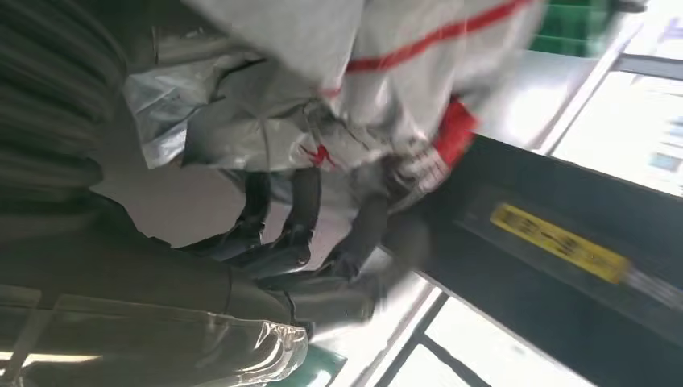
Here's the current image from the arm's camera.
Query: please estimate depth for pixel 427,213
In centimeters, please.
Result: 34.1
